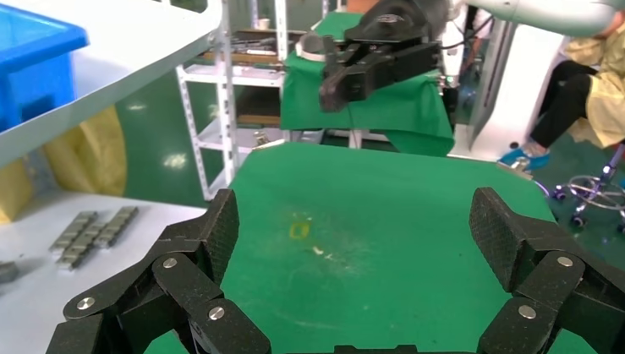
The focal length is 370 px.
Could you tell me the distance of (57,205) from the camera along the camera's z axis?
2.453 feet

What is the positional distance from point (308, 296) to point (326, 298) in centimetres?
2.3

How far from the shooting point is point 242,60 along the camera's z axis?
1491mm

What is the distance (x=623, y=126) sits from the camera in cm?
145.2

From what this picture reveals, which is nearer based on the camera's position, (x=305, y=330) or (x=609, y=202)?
(x=305, y=330)

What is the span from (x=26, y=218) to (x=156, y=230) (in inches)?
9.81

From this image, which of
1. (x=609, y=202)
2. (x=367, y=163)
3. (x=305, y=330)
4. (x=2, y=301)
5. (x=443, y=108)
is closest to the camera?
(x=305, y=330)

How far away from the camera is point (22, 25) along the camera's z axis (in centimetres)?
32.3

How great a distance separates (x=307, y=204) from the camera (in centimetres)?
62.7

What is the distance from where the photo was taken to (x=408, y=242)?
0.56 meters

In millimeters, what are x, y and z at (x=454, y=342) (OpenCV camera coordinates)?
(166, 194, 422)

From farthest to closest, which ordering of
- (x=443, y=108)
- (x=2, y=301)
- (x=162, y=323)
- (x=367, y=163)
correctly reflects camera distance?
(x=443, y=108) → (x=367, y=163) → (x=2, y=301) → (x=162, y=323)

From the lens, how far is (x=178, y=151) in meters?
2.22

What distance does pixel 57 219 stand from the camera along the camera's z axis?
0.71 meters

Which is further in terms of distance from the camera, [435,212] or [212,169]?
[212,169]

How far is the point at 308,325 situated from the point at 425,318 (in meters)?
0.14

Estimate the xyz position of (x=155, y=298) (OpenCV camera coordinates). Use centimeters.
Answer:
(-4.2, 3.3, 10.1)

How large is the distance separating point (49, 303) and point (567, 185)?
2242 mm

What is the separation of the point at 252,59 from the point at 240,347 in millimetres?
1501

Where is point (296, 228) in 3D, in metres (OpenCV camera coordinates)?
(-0.024, 0.080, 0.576)

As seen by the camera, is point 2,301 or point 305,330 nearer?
point 305,330

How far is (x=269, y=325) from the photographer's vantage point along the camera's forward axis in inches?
17.25
